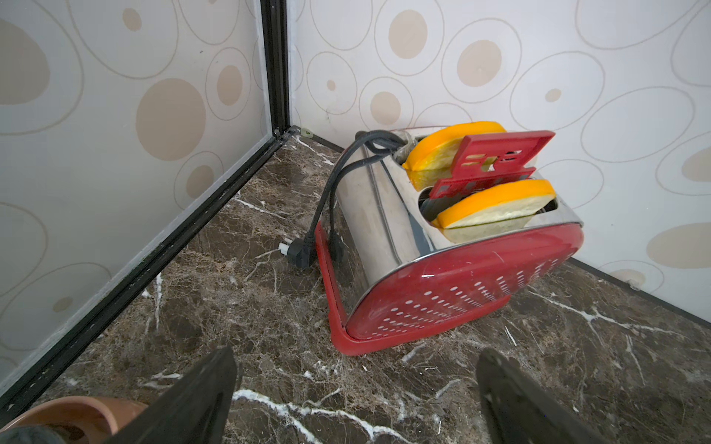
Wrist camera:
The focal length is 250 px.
- You're looking through the wrist camera. How would you move to aim straight at the terracotta pot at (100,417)? Reply in plain English.
- The planar move that aligns the end effector with the terracotta pot is 18.5 centimetres left and 11.3 centimetres down.
- I'd like the distance from the camera to the terracotta pot. Reply in plain English.
- Along the camera's viewing axis, the terracotta pot is 18.1 centimetres out.
